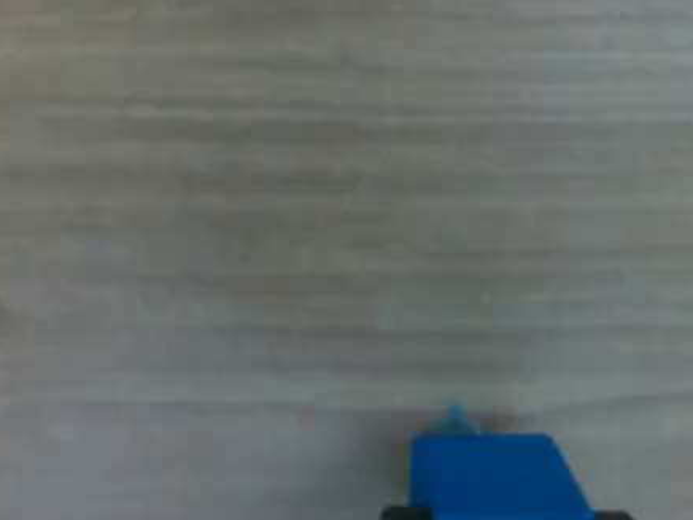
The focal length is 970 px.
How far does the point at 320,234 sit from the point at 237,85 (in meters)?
0.03

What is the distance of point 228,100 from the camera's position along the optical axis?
0.539ft

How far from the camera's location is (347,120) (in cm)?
16.7

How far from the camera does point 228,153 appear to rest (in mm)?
167

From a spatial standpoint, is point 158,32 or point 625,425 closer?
point 158,32

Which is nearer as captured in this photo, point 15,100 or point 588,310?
point 15,100

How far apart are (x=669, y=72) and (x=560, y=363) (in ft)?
0.19

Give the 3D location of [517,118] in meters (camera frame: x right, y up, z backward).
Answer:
(0.030, 0.025, -0.170)

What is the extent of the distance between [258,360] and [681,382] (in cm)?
8.1

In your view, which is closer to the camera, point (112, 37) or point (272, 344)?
point (112, 37)

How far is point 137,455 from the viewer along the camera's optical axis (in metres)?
0.19

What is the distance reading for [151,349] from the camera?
0.18 m

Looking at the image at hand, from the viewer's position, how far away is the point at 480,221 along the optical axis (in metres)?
0.18

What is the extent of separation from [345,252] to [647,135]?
0.06 m

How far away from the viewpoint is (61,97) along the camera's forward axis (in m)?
0.16

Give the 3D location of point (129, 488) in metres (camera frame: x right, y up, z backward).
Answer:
(-0.042, -0.044, -0.188)

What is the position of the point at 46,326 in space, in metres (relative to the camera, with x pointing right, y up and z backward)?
(-0.054, -0.012, -0.175)

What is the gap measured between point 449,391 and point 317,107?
0.06 meters

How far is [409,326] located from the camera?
0.595ft

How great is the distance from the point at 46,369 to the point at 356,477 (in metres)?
0.06

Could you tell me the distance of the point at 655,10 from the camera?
165mm
